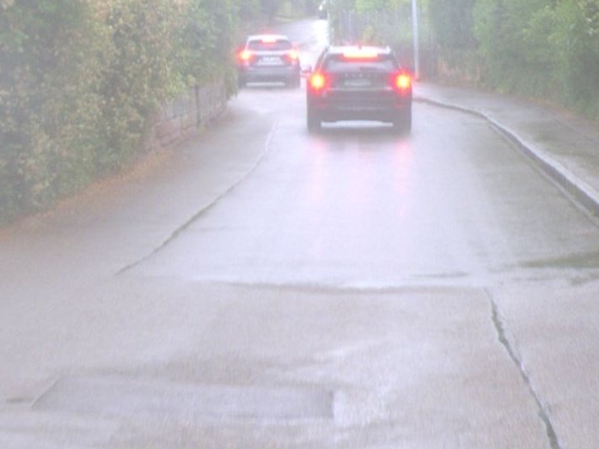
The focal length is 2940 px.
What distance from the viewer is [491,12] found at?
235 feet

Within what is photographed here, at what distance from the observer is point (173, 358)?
14034mm

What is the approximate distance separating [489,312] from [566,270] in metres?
3.44

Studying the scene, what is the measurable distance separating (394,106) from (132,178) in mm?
18761

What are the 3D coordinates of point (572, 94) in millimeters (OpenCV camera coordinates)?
(5096, -2410, 54720)

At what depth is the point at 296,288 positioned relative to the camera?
58.1 ft

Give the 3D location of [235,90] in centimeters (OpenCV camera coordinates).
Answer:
(-111, -231, 5114)

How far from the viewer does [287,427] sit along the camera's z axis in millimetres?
11652

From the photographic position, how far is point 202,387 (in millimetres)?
12559

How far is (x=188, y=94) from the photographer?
4215 centimetres

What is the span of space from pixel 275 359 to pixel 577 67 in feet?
153

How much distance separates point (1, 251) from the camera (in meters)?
20.5

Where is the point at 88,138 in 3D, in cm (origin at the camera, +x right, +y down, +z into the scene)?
(-195, -79, 2748)

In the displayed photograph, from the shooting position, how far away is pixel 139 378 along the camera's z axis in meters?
12.6

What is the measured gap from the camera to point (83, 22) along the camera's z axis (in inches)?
1002
